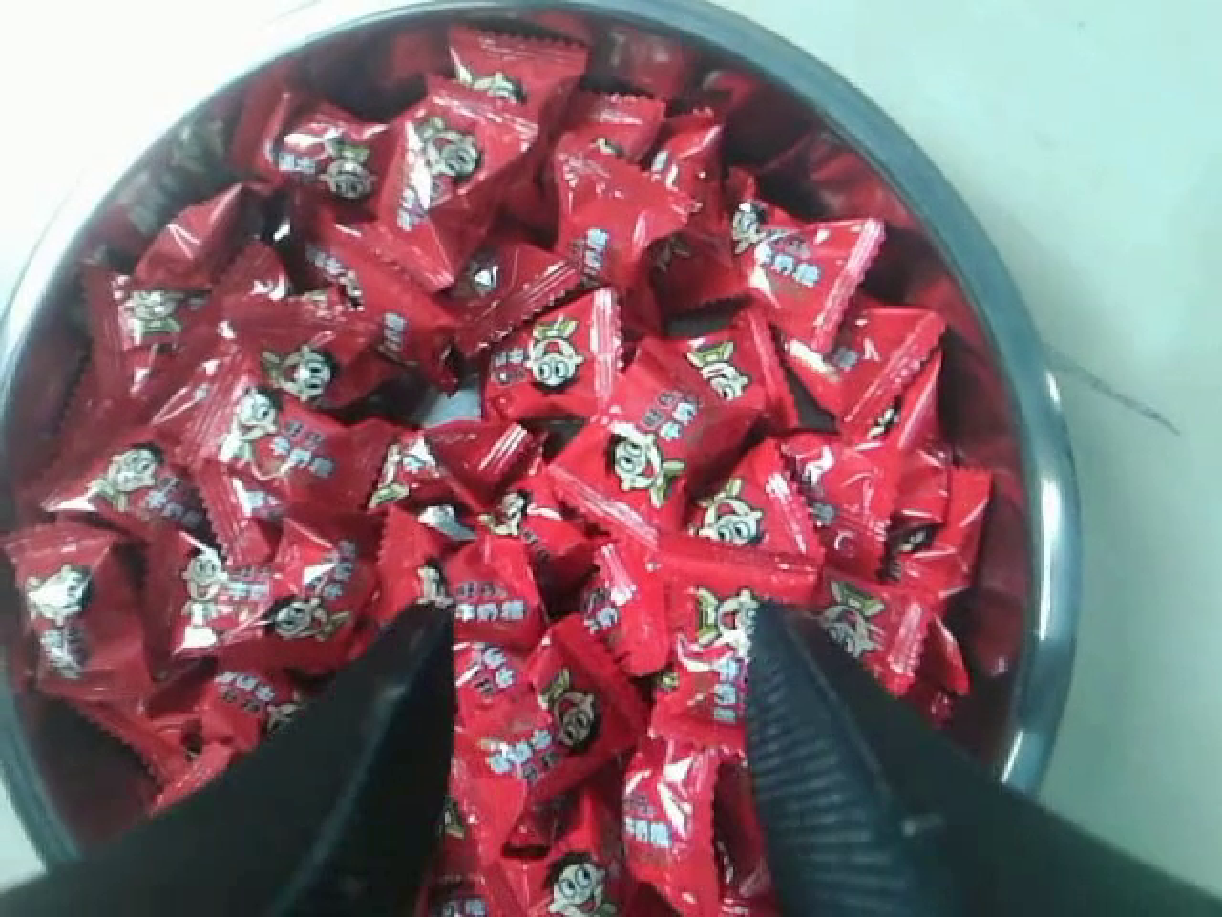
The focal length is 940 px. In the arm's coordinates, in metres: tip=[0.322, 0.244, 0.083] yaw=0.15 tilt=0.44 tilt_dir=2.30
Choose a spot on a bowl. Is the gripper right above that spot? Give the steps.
Bowl: at (79, 788)
Going straight down, the gripper lands at: (675, 591)
Gap right in the image ≈ -0.135 m
Gap up in the image ≈ -0.051 m
Image right, in the arm's axes = (cos(yaw), sin(yaw)) = (cos(0.15), sin(0.15)) = (0.989, 0.149)
Image up, in the arm's axes = (-sin(yaw), cos(yaw)) = (-0.149, 0.989)
Move = gap right * image right + gap up * image up = -0.135 * (0.989, 0.149) + (-0.051) * (-0.149, 0.989) = (-0.126, -0.071) m
New position = tip + move = (0.322, 0.244) + (-0.126, -0.071) = (0.196, 0.173) m
Distance to move = sqrt((-0.126)^2 + (-0.071)^2) = 0.145 m
Lined up (within 0.02 m)? 0.145 >= 0.02, so no
